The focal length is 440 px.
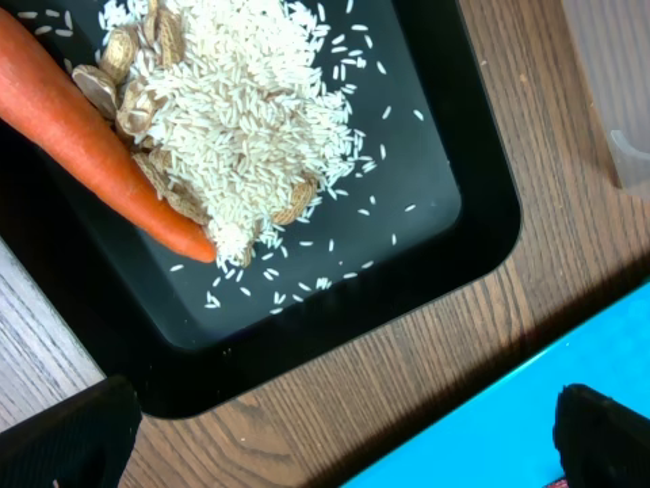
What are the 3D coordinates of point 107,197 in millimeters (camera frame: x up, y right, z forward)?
(19, -87, 181)

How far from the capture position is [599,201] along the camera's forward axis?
232 millimetres

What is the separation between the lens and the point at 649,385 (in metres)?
0.27

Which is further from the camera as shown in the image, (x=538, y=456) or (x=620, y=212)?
(x=538, y=456)

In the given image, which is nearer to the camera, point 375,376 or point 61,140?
point 61,140

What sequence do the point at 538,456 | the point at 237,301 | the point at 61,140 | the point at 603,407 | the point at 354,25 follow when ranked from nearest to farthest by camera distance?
the point at 603,407 < the point at 61,140 < the point at 354,25 < the point at 237,301 < the point at 538,456

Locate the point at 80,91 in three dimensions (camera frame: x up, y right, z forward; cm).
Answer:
(5.9, -9.5, 17.6)

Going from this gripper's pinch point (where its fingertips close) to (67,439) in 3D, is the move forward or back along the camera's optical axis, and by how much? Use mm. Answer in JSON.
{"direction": "back", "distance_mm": 21}

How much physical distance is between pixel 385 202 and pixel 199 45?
0.346 feet

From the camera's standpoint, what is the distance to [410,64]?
0.648 ft

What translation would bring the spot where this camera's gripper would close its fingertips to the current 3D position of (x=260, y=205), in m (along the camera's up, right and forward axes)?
(0.051, -0.033, 0.101)

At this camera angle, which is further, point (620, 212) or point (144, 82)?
point (620, 212)

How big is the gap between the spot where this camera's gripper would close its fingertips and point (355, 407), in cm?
16.8

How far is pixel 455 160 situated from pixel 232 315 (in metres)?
0.13

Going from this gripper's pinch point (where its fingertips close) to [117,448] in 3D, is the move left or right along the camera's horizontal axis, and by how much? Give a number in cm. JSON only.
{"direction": "left", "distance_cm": 4.6}

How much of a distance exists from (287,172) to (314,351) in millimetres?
80

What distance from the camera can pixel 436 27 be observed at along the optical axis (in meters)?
0.18

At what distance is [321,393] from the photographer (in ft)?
0.81

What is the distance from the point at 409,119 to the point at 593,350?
0.18 meters

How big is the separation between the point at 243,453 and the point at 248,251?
123mm

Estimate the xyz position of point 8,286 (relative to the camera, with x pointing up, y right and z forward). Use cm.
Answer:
(-2.0, -14.6, 21.0)

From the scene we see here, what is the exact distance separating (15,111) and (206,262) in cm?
9.0

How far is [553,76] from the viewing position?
0.689ft

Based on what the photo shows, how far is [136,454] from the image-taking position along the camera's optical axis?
24.4 cm

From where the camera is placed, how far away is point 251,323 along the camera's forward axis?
22.5cm

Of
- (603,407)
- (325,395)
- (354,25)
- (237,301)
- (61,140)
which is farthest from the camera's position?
(325,395)

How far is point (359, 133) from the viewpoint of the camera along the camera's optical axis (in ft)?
0.67
